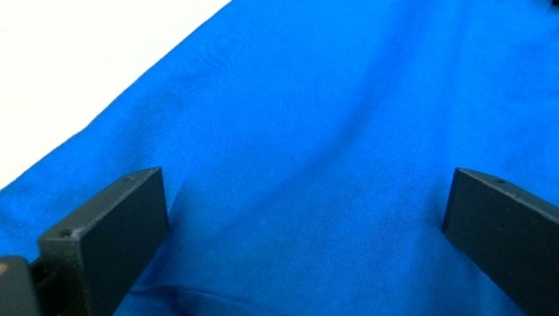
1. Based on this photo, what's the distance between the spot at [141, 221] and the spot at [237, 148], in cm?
4.0
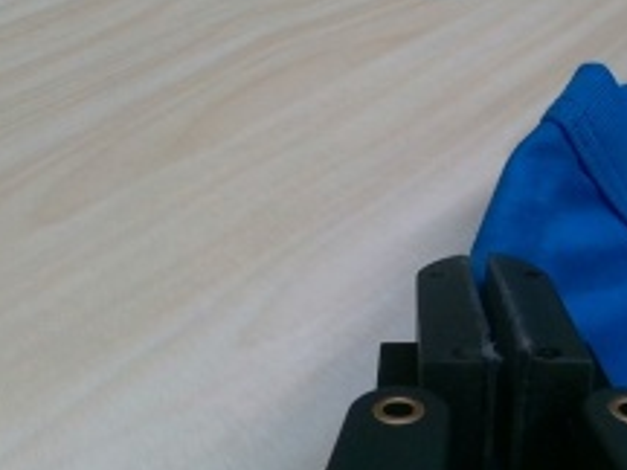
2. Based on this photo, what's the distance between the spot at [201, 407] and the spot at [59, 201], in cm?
7.8
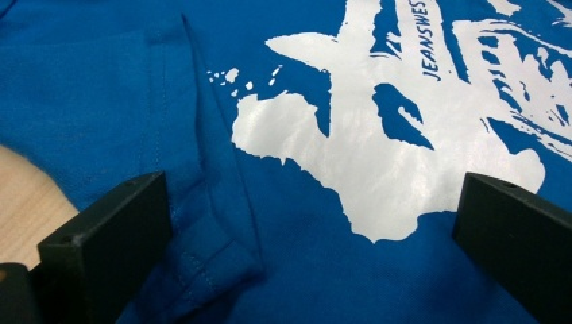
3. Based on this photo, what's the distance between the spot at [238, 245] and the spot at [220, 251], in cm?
0.5
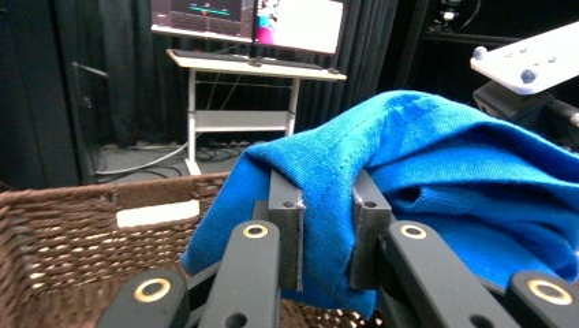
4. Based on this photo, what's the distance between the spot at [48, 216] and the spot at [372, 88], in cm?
291.8
